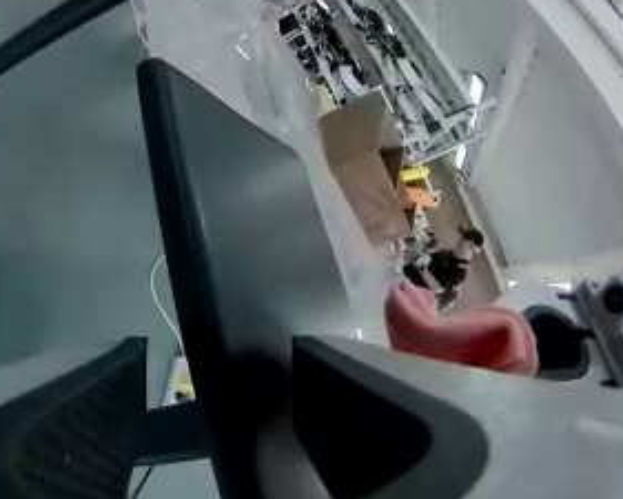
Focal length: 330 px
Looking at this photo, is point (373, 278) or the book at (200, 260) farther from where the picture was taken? point (373, 278)
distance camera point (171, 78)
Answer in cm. 10.1
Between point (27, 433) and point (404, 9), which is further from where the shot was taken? point (404, 9)
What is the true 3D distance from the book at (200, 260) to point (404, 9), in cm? 325.7
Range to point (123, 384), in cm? 7.3
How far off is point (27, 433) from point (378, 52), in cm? 303.6
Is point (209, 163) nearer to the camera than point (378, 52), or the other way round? point (209, 163)
